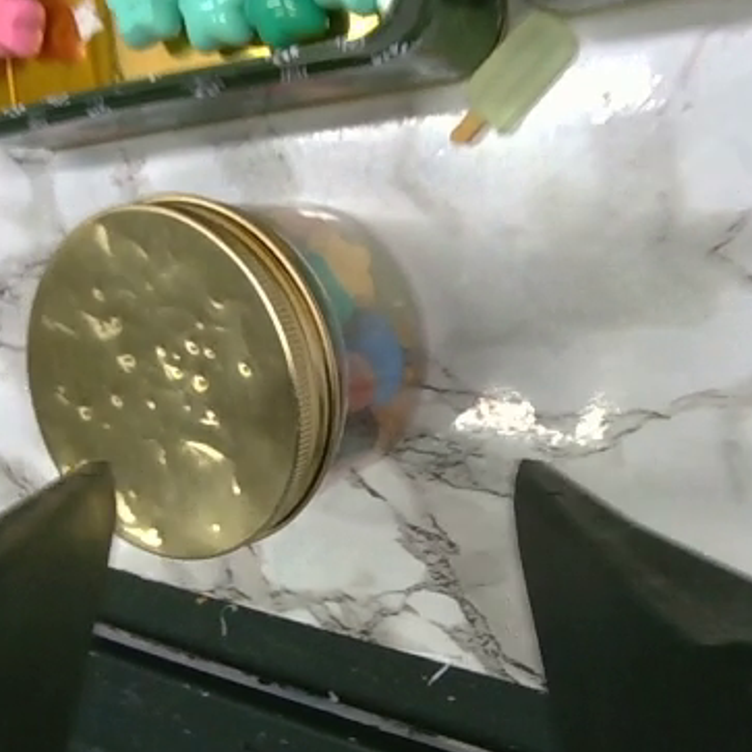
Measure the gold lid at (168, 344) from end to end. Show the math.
Real size ≈ 7.7 cm
Edges: (116, 210), (245, 541)
Size in the image = √((245 − 116)² + (541 − 210)²) = 355 px
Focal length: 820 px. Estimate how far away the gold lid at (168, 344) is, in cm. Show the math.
Distance from the camera = focal length × real size / size in the image = 820 × 7.7 / 355 = 17.8 cm
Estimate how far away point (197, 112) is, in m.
0.220
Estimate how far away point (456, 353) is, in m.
0.217
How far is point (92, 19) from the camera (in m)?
0.247
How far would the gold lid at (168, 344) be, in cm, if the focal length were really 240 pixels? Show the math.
Distance from the camera = focal length × real size / size in the image = 240 × 7.7 / 355 = 5.2 cm
